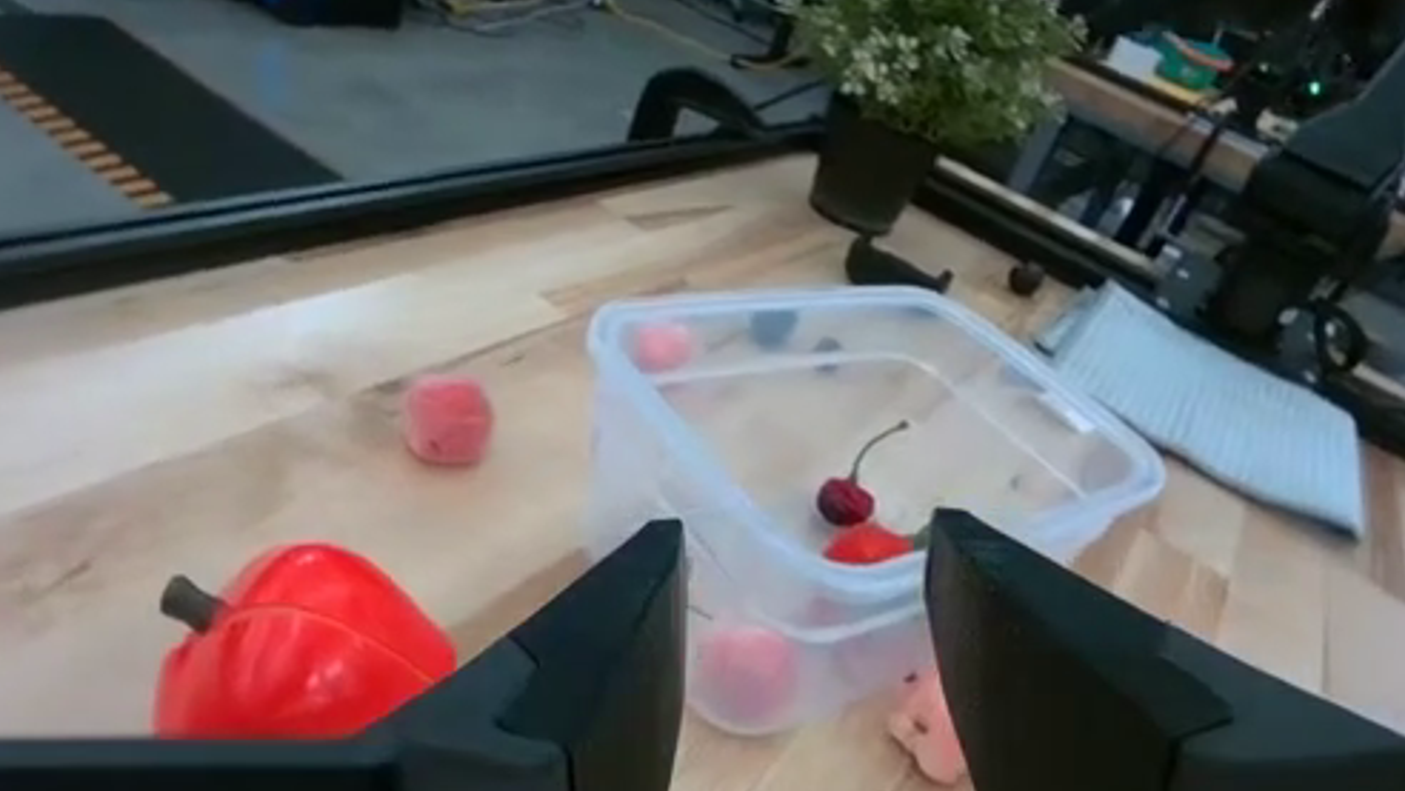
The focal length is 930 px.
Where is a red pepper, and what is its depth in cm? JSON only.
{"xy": [312, 652], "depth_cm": 18.9}
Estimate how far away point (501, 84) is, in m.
3.29
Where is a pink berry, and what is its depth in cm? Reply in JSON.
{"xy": [444, 398], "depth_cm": 31.3}
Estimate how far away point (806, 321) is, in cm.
31.7
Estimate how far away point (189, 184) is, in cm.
206.0
